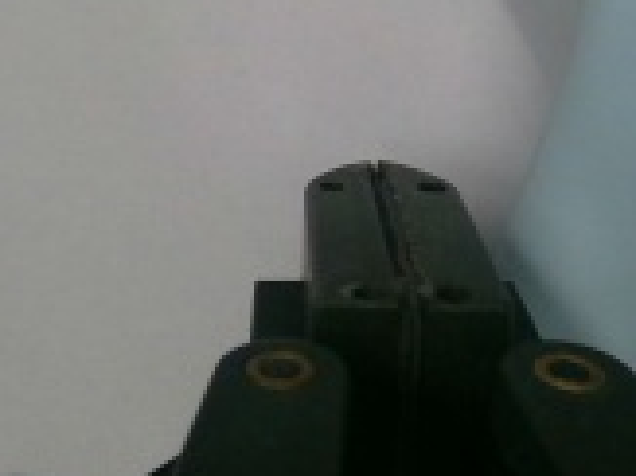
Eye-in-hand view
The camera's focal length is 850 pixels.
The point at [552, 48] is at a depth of 4.8 inches.
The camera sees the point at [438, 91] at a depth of 4.9 inches.
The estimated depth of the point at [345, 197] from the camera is 3.7 inches.
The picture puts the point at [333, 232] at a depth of 3.4 inches.
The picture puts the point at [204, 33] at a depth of 5.2 inches.
